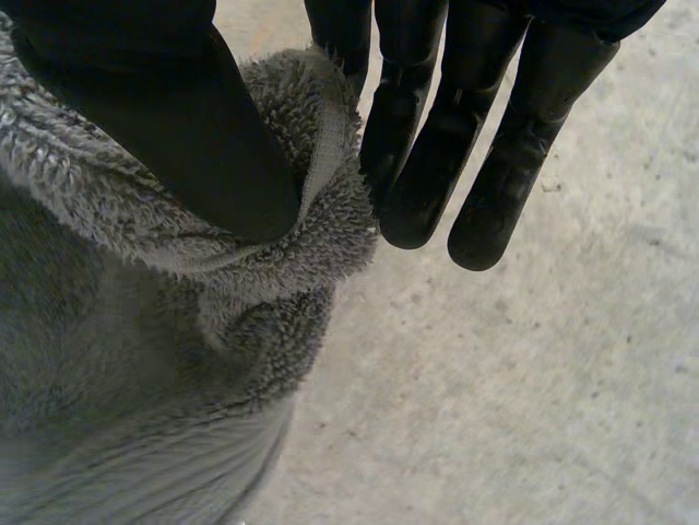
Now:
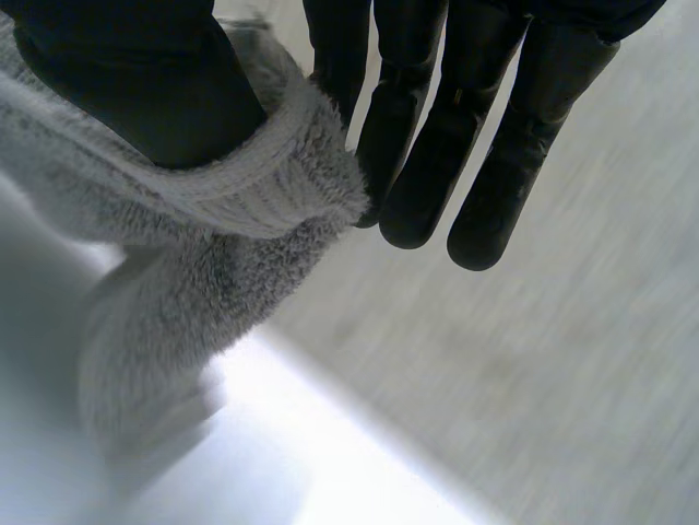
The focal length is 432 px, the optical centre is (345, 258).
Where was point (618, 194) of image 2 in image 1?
[654, 369]
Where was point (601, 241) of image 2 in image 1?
[645, 423]
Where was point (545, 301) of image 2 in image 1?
[594, 496]
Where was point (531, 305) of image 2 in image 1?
[578, 502]
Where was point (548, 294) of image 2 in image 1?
[596, 488]
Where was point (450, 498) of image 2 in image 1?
out of view
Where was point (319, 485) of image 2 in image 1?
out of view
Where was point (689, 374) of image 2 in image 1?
out of view
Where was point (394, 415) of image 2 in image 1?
out of view
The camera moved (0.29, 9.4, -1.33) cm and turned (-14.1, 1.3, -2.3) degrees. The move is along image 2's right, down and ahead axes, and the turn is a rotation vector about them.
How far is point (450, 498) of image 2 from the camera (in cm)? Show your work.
In image 1: out of view, so can't triangulate
Depth by eye ≈ 54.6 cm
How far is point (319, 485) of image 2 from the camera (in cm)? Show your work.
In image 1: out of view, so can't triangulate
Depth by eye ≈ 44.8 cm
